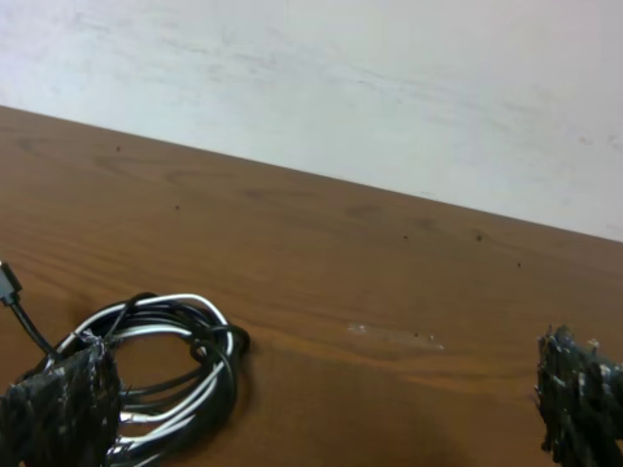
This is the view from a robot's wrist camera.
Of the spot at pixel (x=49, y=385) and the spot at pixel (x=169, y=161), which has the smaller depth?
=> Should be the spot at pixel (x=49, y=385).
Of the spot at pixel (x=570, y=142) and the spot at pixel (x=166, y=406), which has the smaller depth?
=> Should be the spot at pixel (x=166, y=406).
Of the spot at pixel (x=213, y=254) and the spot at pixel (x=571, y=147), which has the smaller depth?
=> Should be the spot at pixel (x=213, y=254).
Taking 10 cm as the threshold, is the spot at pixel (x=617, y=406) beyond it from the camera? Answer yes or no.
=> No.
Give me the direct distance from the spot at pixel (x=49, y=385) to the spot at pixel (x=166, y=406).
=> Close to 21.8 cm.
Tell me the distance between the spot at pixel (x=570, y=142) and the spot at pixel (x=617, y=406).
=> About 59.0 cm.
